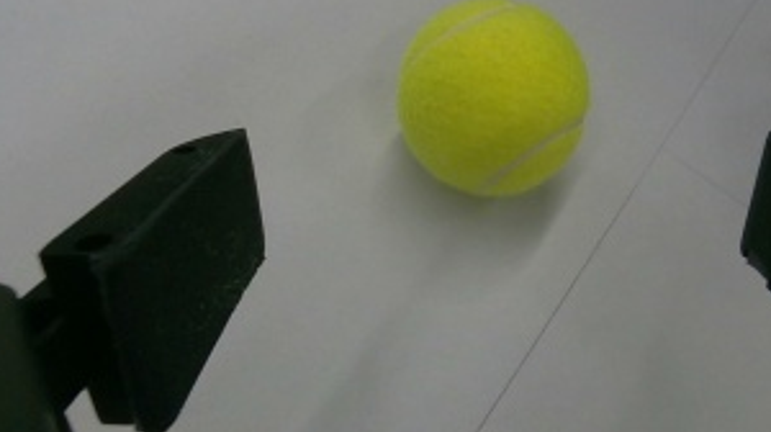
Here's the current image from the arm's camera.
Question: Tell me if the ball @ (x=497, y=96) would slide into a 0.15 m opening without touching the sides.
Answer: Yes.

